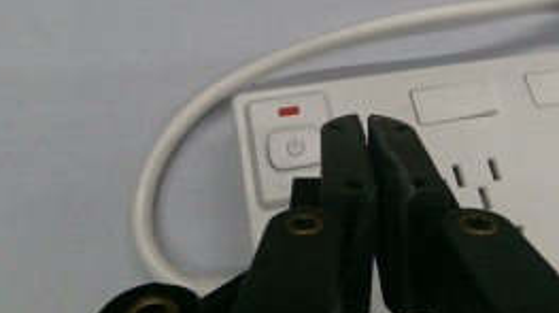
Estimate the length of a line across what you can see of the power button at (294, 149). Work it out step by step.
Actual size ≈ 1.4 cm
Opposite edges: (294, 126), (294, 167)
Size in the image = 167 − 126 = 41 px
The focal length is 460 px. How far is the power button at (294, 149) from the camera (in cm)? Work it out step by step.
Depth = focal length × actual size / size in the image = 460 × 1.4 / 41 = 15.7 cm
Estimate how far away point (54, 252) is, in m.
0.159
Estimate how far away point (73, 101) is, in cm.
18.1
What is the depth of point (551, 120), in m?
0.162
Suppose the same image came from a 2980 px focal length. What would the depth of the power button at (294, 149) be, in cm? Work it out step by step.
Depth = focal length × actual size / size in the image = 2980 × 1.4 / 41 = 101.8 cm
